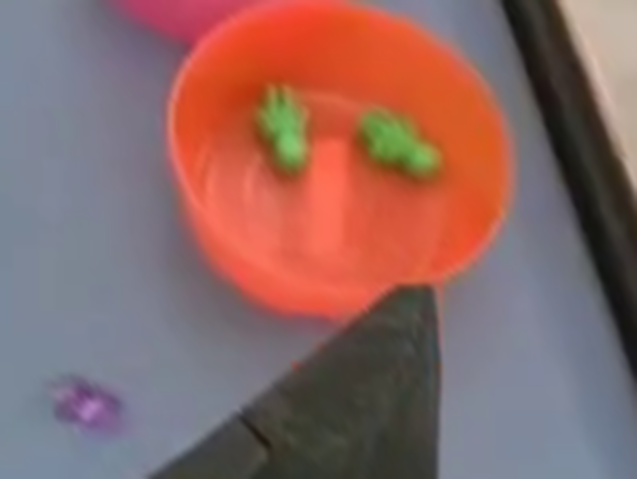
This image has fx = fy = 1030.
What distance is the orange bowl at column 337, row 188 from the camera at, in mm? 389 mm
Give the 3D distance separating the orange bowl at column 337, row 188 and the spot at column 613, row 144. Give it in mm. 117 mm
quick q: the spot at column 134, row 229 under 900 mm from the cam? yep
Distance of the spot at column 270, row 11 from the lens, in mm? 368 mm
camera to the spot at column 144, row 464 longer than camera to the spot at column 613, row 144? nope
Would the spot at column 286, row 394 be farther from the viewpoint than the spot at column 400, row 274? nope
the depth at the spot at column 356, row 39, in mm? 385 mm
